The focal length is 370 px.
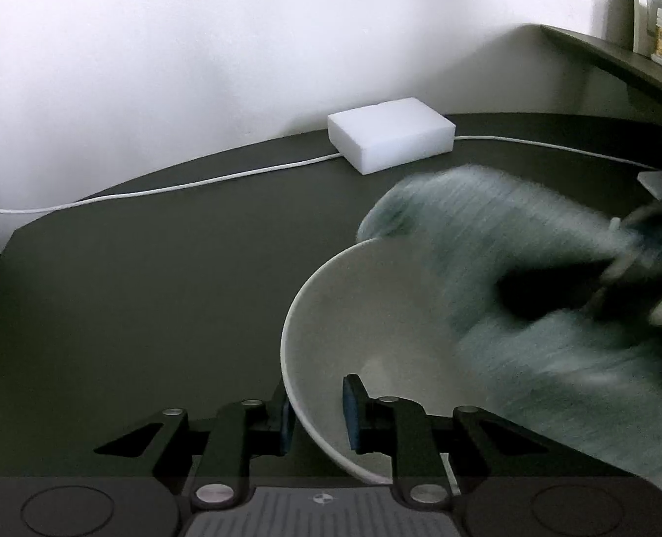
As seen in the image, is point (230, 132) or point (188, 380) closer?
point (188, 380)

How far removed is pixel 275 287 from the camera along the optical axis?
9.16 inches

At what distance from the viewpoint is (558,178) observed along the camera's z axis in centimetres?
29.4

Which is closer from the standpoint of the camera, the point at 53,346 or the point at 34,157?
the point at 53,346

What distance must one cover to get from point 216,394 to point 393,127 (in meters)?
0.262

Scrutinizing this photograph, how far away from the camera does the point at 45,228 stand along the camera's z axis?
334 mm

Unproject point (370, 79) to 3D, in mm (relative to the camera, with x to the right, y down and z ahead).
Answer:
(46, -218, 379)

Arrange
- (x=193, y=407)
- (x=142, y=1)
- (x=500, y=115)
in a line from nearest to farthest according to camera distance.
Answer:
1. (x=193, y=407)
2. (x=142, y=1)
3. (x=500, y=115)

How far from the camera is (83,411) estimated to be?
17.6cm

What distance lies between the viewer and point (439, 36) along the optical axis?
0.341 meters

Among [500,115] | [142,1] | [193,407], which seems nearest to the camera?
[193,407]

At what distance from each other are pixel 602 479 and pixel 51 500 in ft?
0.334

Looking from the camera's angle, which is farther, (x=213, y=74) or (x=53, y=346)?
(x=213, y=74)

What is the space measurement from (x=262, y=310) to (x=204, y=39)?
310mm

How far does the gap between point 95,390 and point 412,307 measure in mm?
196

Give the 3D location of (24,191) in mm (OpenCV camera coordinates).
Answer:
(-461, -121, 399)

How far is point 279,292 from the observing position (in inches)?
9.01

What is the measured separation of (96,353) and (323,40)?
0.368m

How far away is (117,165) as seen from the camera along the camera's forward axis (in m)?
0.411

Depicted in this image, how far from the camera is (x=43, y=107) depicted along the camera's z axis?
0.329m

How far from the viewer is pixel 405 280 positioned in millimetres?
164

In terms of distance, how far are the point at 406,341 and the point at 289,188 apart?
0.187 meters

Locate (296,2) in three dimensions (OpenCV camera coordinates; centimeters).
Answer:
(-3.5, -28.0, 30.9)
